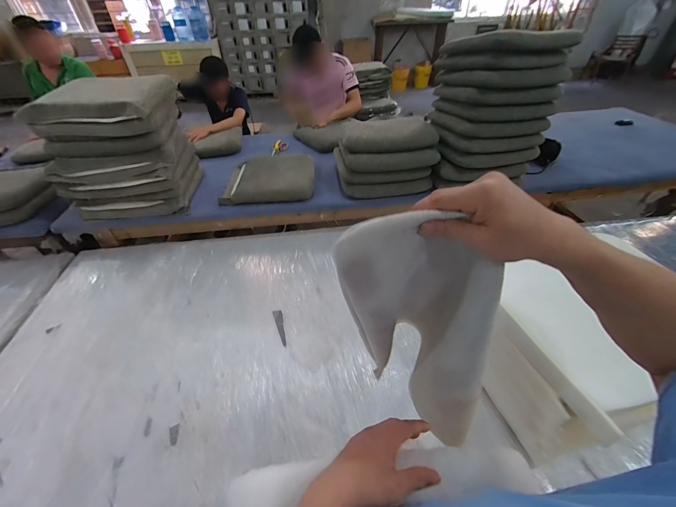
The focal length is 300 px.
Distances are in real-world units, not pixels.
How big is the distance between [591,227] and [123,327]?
2.046 meters

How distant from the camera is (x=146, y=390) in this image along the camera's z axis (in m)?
0.919

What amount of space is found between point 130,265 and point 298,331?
83.9cm

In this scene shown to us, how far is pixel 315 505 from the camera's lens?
0.348m

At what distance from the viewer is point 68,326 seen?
1116 mm

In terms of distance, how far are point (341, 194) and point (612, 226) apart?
1.277 m

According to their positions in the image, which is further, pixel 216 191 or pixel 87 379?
pixel 216 191

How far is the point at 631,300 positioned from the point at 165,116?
156.3cm

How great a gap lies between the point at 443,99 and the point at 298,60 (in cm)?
133.1

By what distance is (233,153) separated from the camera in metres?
1.801

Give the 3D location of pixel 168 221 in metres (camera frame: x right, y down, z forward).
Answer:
(-0.810, -0.153, 1.435)

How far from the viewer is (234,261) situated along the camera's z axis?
4.479ft

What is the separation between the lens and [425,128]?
1.410 meters

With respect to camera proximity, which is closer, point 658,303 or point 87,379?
point 658,303

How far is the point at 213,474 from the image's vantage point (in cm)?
75.8

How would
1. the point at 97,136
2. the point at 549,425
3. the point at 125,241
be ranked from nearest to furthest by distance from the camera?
the point at 549,425, the point at 97,136, the point at 125,241

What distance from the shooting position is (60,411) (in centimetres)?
87.2

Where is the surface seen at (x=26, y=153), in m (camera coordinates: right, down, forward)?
(-1.960, -0.630, 1.888)

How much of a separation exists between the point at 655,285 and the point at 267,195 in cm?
136.3

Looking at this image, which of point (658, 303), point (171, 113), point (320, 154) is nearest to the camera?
point (658, 303)

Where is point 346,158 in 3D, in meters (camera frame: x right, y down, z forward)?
(0.040, -0.436, 1.382)

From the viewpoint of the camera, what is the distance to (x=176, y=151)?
52.40 inches

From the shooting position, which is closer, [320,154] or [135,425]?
[135,425]
